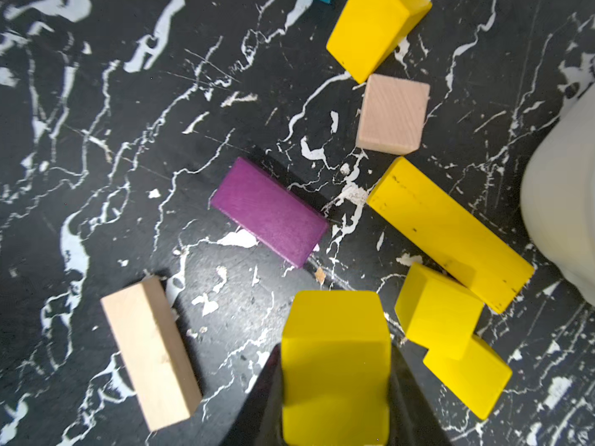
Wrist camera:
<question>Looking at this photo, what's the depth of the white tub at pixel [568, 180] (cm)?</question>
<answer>The camera is 11.1 cm from the white tub at pixel [568, 180].</answer>
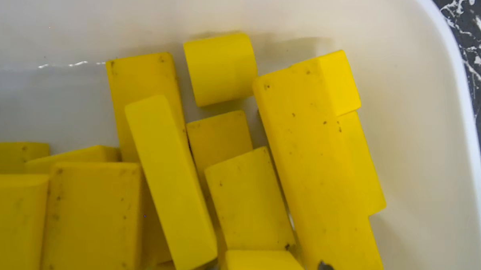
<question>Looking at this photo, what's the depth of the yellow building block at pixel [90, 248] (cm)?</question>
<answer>The camera is 9.1 cm from the yellow building block at pixel [90, 248].</answer>
